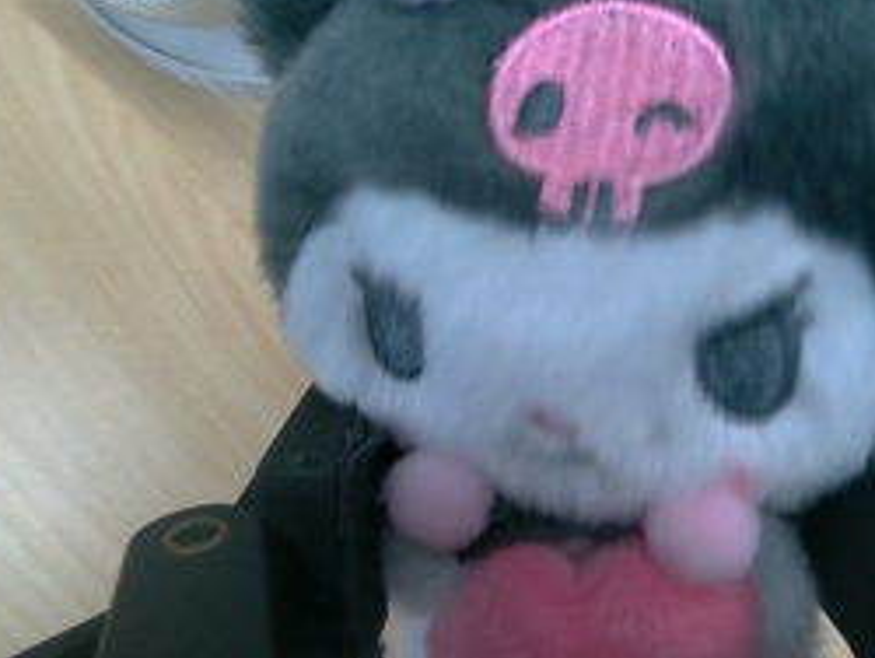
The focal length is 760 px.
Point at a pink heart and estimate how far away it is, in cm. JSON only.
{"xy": [593, 656], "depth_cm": 6.9}
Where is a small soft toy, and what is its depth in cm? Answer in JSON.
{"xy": [652, 155], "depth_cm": 6.2}
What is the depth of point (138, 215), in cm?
25.4
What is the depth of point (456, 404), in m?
0.072
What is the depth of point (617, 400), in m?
0.068
